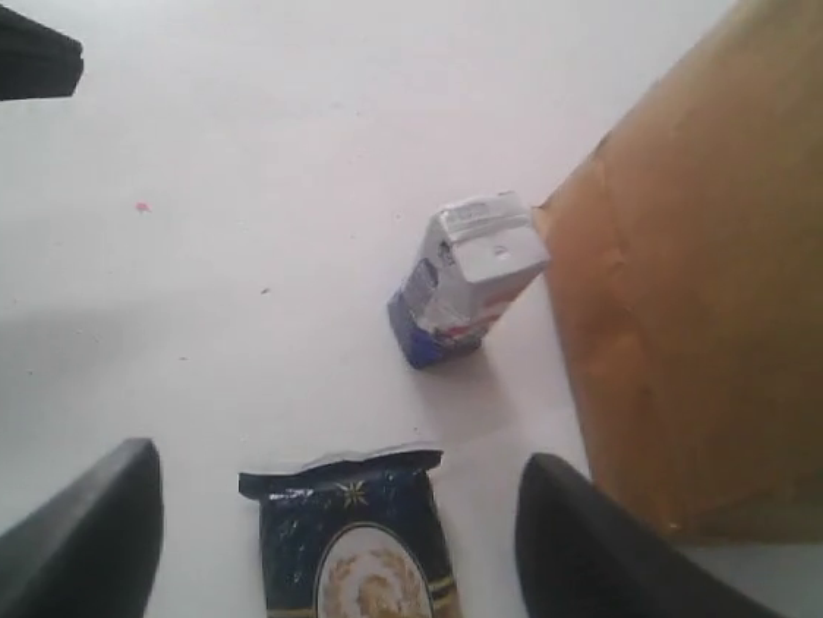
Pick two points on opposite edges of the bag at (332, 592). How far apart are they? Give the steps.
Real span ≈ 8.3 cm
Opposite edges: (267, 603), (451, 574)
Span in pixels = √((451 - 267)² + (603 - 574)²) = 186 px
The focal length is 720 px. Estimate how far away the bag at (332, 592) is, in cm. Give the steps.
Distance = focal length × real span / span in pixels = 720 × 8.3 / 186 = 32.1 cm
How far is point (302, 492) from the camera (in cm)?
33.5
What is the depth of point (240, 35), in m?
0.492
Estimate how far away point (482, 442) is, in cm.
38.2
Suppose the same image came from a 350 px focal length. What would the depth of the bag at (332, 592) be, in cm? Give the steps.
Distance = focal length × real span / span in pixels = 350 × 8.3 / 186 = 15.6 cm
